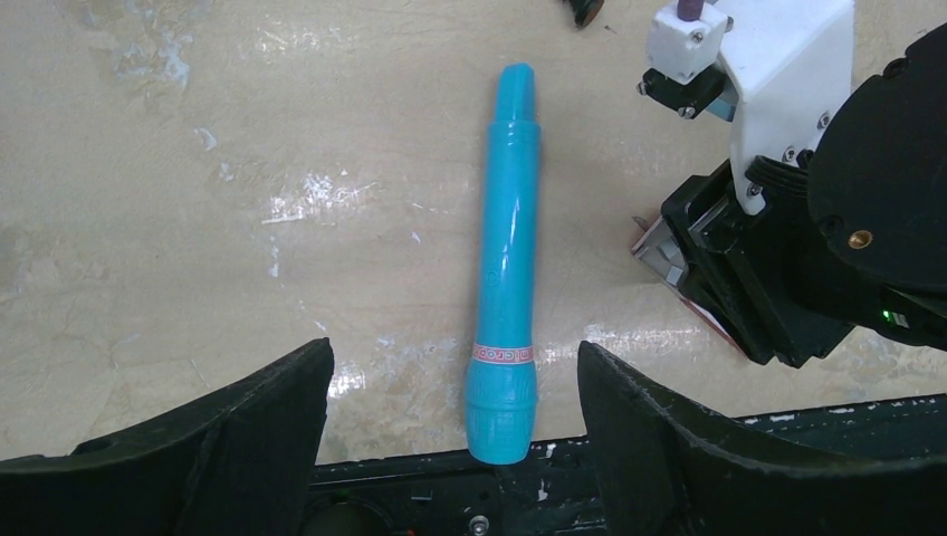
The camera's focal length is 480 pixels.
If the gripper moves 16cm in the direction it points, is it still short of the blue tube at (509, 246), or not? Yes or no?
no
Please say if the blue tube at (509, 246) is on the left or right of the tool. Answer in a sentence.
Pretty sure it's right.
